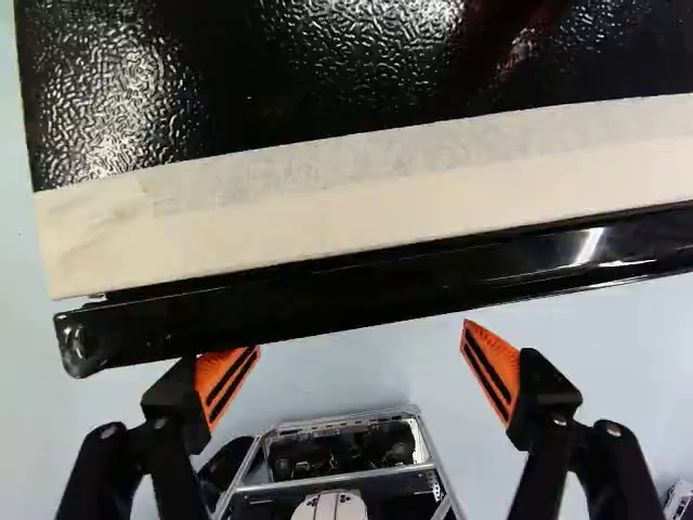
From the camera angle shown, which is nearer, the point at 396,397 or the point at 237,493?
the point at 237,493

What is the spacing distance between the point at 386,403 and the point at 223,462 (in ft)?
1.96

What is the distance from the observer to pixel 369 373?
3.070 ft

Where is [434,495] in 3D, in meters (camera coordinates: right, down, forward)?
(0.180, 0.523, 0.599)

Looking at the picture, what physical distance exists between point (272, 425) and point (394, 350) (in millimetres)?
518

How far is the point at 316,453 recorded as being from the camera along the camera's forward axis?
0.83 metres

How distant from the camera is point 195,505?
3.01 inches

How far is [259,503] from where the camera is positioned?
0.60m

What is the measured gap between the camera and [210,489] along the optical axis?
2.558 feet

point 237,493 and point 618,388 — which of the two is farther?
point 618,388

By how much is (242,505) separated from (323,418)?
0.34 m

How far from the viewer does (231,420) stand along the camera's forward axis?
0.95 metres

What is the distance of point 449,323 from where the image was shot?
93.4cm

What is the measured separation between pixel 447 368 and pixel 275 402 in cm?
63.4

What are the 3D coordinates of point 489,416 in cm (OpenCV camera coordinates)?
(48.7, 53.3, 94.9)

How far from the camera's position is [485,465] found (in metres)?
0.96

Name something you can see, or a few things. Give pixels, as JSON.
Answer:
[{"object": "pale strip", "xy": [369, 190]}]
